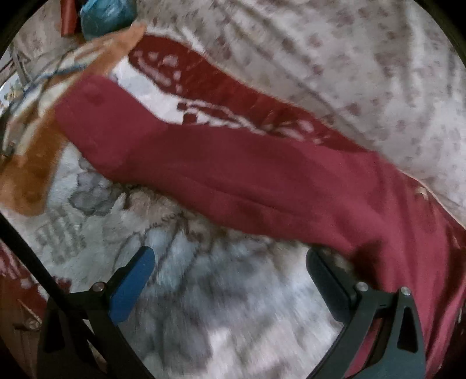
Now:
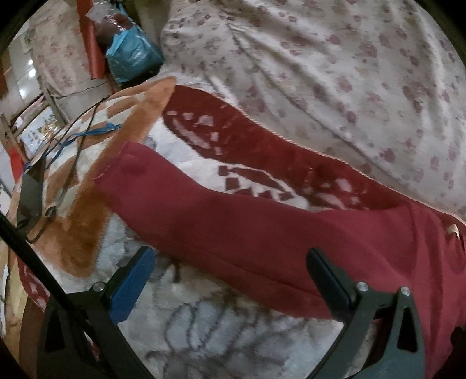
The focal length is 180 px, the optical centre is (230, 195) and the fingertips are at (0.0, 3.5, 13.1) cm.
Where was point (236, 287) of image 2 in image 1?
[196, 210]
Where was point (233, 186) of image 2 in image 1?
[191, 120]
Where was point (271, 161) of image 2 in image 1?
[231, 100]
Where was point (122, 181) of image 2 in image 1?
[81, 110]
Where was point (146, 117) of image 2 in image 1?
[112, 55]
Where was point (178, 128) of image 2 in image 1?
[142, 66]
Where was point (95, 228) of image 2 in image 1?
[49, 157]
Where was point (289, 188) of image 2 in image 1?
[248, 123]
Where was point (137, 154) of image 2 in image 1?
[99, 85]
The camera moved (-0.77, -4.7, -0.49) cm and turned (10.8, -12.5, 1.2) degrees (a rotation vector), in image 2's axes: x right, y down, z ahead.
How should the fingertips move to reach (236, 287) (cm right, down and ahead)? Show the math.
Same point in image 1: (196, 210)
Lens distortion: too large to triangulate
Depth by eye ~ 13.9 cm
Right of the camera ~ 0.5 cm
Down from the camera ~ 7.8 cm
From the fingertips = (right, down, depth) - fingertips = (0.5, 7.8, 13.9) - (0.0, 3.5, 13.1) = (0.5, 4.3, 0.8) cm
Between the fingers? no
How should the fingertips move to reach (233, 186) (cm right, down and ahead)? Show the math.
Same point in image 1: (191, 120)
Lens distortion: too large to triangulate
Depth by eye ~ 27.1 cm
Right of the camera = (x - centre x) * depth / focal length = (233 - 230) * 27.1 / 180 = 0.5 cm
Down from the camera = (y - centre y) * depth / focal length = (186 - 195) * 27.1 / 180 = -1.4 cm
From the fingertips = (right, down, depth) - fingertips = (0.5, -1.4, 27.1) - (0.0, 3.5, 13.1) = (0.5, -4.9, 14.0) cm
Between the fingers? no
